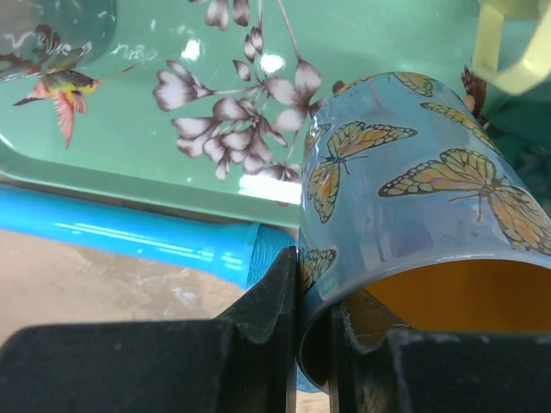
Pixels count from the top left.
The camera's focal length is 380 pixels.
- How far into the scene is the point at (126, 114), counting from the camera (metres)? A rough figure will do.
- 0.26 m.
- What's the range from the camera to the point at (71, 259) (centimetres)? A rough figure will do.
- 32 cm.
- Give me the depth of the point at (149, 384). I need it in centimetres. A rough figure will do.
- 3 cm.
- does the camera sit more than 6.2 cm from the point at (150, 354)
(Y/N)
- N.
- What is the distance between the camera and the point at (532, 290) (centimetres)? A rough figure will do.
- 11 cm.
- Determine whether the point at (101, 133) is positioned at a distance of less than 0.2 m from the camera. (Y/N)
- N.
